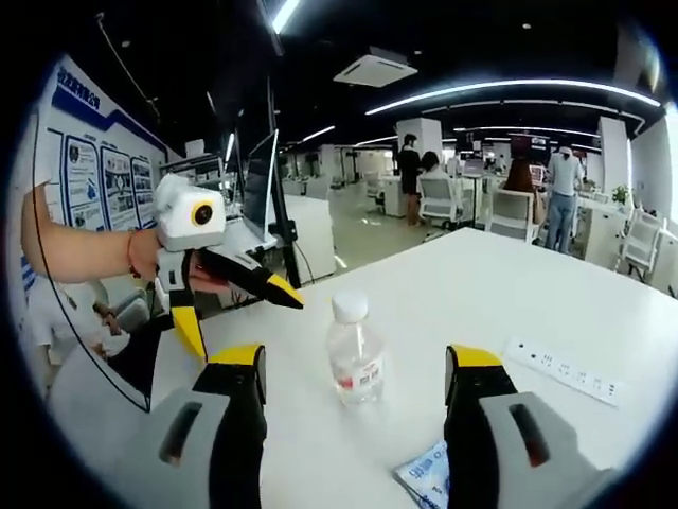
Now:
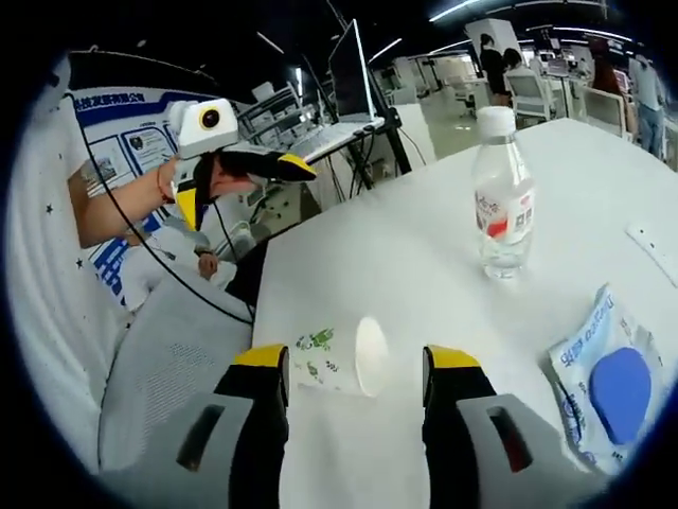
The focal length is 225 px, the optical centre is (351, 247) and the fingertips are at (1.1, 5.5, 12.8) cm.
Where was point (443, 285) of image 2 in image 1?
[307, 413]
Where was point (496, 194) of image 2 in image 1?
[342, 363]
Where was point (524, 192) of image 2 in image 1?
[369, 362]
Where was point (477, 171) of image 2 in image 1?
[331, 336]
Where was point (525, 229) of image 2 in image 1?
[372, 382]
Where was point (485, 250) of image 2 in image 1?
[341, 391]
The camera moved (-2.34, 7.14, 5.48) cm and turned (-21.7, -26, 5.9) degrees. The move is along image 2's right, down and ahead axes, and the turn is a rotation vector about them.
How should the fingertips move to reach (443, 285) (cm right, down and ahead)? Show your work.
Same point in image 1: (307, 413)
Lens distortion: too large to triangulate
Depth ≈ 23.9 cm
Right of the camera ≈ 10.5 cm
Down from the camera ≈ 4.4 cm
Offset = (right, down, depth) - fingertips = (10.5, 4.4, 23.9) - (1.1, 5.5, 12.8) = (9.4, -1.1, 11.1) cm
If I closed now, would that point be between the fingertips? no
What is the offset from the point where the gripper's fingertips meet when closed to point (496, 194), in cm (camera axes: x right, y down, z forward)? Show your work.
Same point in image 1: (342, 363)
Lens distortion: too large to triangulate
Depth ≈ 14.8 cm
Right of the camera ≈ 11.5 cm
Down from the camera ≈ -4.2 cm
Offset = (right, down, depth) - fingertips = (11.5, -4.2, 14.8) - (1.1, 5.5, 12.8) = (10.4, -9.7, 2.0) cm
If I closed now, would that point be between the fingertips? no
